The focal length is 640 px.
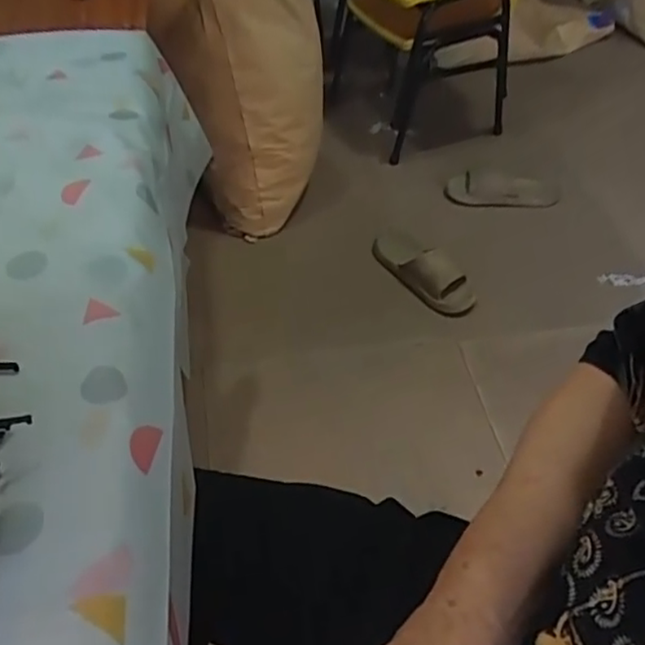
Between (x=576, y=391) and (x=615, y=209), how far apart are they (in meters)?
1.76

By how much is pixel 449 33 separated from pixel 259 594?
1.23 metres

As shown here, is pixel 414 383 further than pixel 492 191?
No

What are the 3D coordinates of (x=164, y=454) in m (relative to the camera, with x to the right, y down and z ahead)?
(-0.104, 0.087, 0.419)

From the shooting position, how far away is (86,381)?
1.438 ft

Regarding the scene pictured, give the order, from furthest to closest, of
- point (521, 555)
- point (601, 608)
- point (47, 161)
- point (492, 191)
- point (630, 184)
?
1. point (630, 184)
2. point (492, 191)
3. point (47, 161)
4. point (521, 555)
5. point (601, 608)

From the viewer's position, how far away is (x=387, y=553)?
49.9 centimetres

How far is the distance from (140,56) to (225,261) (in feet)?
1.91

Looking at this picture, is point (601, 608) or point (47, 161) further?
point (47, 161)

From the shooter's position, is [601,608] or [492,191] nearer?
[601,608]

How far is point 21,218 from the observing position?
1.805ft

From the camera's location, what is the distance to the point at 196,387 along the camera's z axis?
3.687 feet

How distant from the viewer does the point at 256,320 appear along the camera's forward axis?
50.97 inches

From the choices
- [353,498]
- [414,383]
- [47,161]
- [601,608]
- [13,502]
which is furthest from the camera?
[414,383]

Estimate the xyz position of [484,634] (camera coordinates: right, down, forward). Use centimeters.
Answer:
(7.0, 13.5, 27.5)

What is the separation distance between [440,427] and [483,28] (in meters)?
0.87

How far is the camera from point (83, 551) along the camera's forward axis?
36.1 cm

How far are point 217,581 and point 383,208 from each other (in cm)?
119.3

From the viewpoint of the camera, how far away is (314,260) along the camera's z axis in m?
1.48

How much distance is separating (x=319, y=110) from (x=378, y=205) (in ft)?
0.90

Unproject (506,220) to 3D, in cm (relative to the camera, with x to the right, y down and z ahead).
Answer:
(51.7, -28.8, 179.1)

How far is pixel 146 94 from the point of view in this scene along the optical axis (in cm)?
72.5

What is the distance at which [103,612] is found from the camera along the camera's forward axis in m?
0.34
